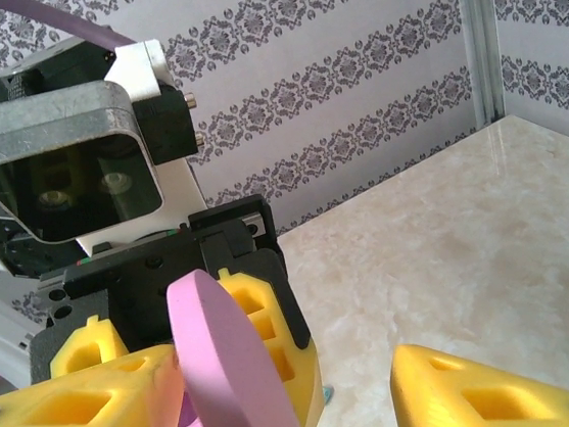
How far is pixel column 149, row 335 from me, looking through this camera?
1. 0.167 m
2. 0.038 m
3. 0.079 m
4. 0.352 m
1
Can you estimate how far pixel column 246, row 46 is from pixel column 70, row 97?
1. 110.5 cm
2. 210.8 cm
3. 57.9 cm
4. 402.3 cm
3
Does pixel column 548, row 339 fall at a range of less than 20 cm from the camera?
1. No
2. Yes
1
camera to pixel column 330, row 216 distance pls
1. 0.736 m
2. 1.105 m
1
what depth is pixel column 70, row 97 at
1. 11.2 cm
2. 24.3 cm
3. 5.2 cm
1
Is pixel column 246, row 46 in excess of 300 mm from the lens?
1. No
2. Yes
2
